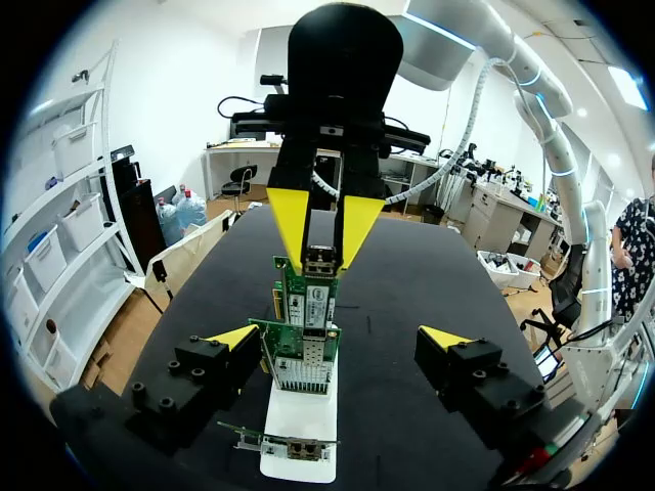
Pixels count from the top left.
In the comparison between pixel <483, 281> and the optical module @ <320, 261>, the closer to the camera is the optical module @ <320, 261>.
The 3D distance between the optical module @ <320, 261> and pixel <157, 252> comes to 1.77 m.
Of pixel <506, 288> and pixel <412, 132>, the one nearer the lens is pixel <412, 132>.
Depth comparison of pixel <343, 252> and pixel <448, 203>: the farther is pixel <448, 203>.
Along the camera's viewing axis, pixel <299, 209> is 0.11 m out.
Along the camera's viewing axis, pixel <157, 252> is 1.22 m out.
